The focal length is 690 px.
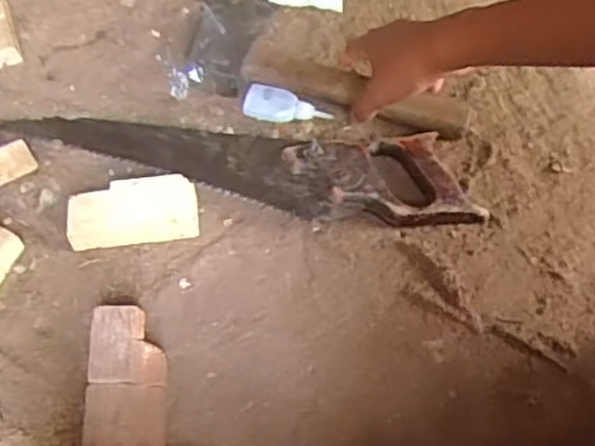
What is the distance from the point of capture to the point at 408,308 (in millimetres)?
556

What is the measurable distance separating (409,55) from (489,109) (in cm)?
21.4

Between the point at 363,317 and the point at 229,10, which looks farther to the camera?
the point at 229,10

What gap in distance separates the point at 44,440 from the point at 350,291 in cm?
25.7

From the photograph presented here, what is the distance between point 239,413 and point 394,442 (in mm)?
114

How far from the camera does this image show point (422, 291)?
563 mm

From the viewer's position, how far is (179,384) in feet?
1.685

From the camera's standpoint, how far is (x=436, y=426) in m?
0.505

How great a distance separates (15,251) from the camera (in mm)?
540

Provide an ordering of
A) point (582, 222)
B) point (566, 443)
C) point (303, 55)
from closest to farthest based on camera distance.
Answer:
point (566, 443) < point (582, 222) < point (303, 55)

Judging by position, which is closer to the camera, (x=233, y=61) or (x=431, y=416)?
(x=431, y=416)

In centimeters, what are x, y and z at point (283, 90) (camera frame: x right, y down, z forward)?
(-1.3, -12.4, 64.3)

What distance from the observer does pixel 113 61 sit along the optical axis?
64.0cm

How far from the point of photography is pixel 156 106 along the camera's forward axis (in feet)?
2.084

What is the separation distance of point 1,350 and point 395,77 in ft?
1.182

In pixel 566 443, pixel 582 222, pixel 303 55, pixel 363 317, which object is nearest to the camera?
pixel 566 443

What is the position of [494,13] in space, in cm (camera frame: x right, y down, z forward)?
(13.2, -14.0, 46.5)

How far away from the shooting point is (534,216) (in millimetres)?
614

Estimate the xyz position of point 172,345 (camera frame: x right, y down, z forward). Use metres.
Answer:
(-0.095, 0.094, 0.526)

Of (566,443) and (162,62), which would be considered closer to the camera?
(566,443)

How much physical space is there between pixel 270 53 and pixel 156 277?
24.6 cm

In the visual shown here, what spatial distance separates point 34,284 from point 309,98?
0.975ft

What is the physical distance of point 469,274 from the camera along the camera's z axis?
0.574m
